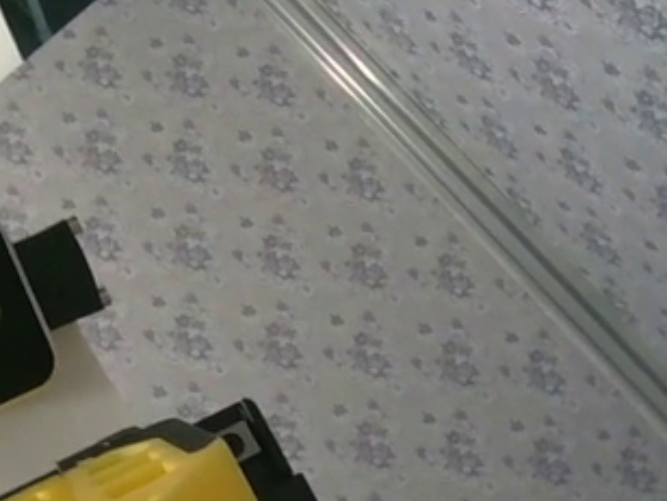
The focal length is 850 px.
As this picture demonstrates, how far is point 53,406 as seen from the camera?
0.597ft

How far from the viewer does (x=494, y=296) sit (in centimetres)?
86.5

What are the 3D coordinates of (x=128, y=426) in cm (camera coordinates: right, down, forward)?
(-4.8, 4.1, 19.3)

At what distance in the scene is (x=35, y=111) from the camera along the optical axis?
822 millimetres

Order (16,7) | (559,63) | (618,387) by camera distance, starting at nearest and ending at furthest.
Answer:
(559,63) < (618,387) < (16,7)

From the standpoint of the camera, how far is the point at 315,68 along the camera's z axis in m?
0.882

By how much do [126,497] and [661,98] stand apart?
22.05 inches

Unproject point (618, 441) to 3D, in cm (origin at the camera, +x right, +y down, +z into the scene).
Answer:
(27.7, 18.8, 85.5)

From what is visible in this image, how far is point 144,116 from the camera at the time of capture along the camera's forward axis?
841 millimetres

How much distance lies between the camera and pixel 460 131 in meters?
0.829

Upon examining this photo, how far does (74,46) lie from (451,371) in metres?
0.493

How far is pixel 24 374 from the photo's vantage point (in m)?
0.178

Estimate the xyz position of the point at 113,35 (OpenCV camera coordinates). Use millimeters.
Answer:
(-221, -215, 851)

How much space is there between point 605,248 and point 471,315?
0.141m

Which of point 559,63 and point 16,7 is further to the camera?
point 16,7

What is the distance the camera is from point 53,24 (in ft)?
11.193

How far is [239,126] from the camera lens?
85.6 centimetres

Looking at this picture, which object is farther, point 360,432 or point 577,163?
point 360,432

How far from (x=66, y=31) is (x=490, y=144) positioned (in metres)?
0.428

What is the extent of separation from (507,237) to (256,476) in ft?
2.271

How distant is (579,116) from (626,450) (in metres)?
0.357

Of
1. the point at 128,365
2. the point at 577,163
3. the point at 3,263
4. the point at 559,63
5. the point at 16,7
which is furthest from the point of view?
the point at 16,7

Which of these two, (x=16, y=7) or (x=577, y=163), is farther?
(x=16, y=7)
